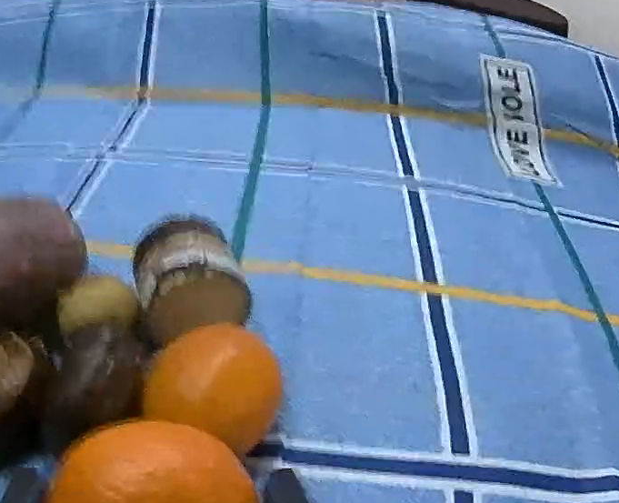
Depth check: which is nearer the camera, pixel (457,216) or pixel (603,474)?
Options: pixel (603,474) | pixel (457,216)
pixel (603,474)
Which would the camera see as farther away: pixel (18,193) or pixel (104,104)?
Options: pixel (18,193) | pixel (104,104)
pixel (104,104)
State how much farther from the camera pixel (561,222) is than pixel (135,443).
Options: 16.5 cm | 57.2 cm | 30.7 cm | 106.7 cm
16.5 cm
Quick check: how far is pixel (135,443) from pixel (577,231)?
Options: 40.6 cm | 24.0 cm
24.0 cm
How far does pixel (577,231) lie from the point of view of this shot?
Options: 26.0 cm | 56.0 cm
26.0 cm
